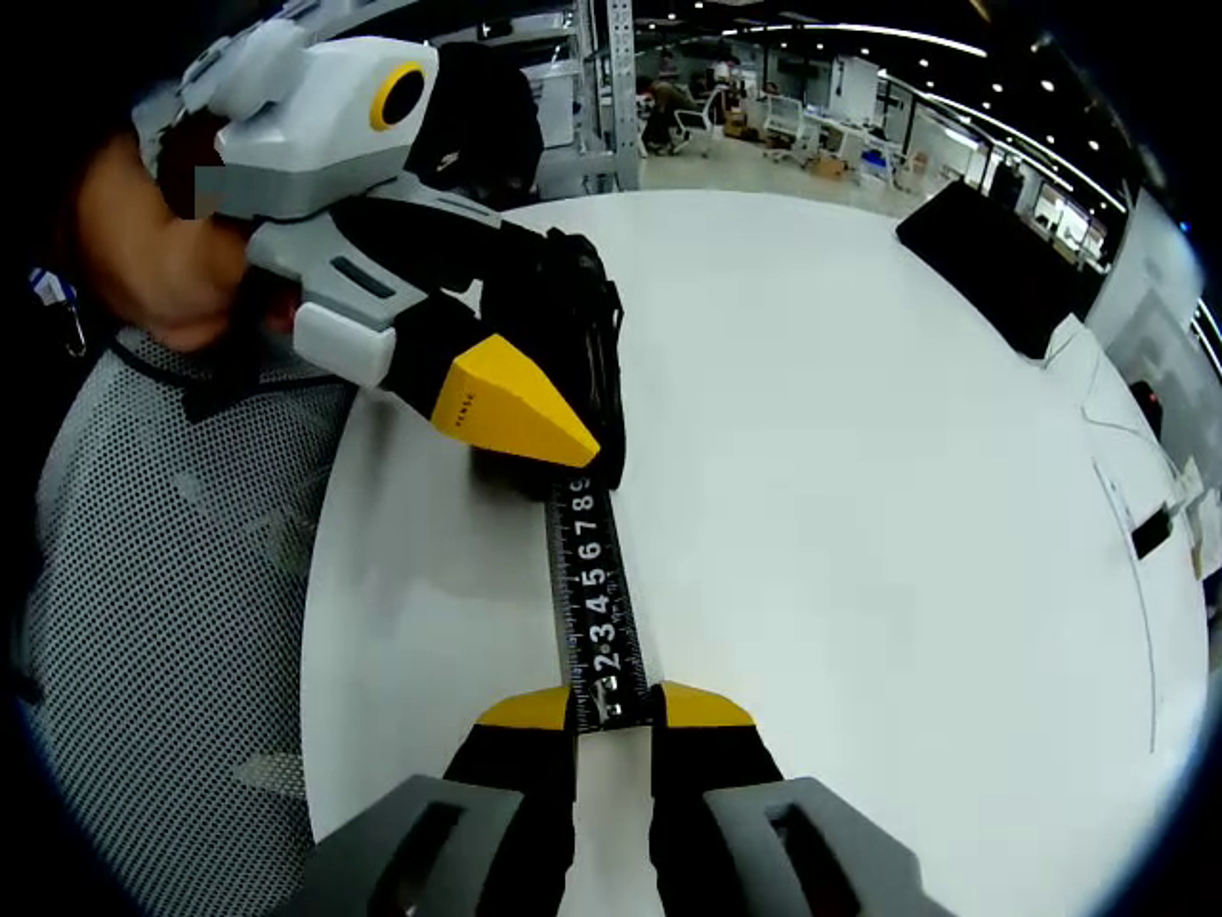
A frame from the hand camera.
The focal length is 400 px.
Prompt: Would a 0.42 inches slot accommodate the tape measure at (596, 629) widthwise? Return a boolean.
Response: False

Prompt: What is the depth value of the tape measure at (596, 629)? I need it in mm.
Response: 113

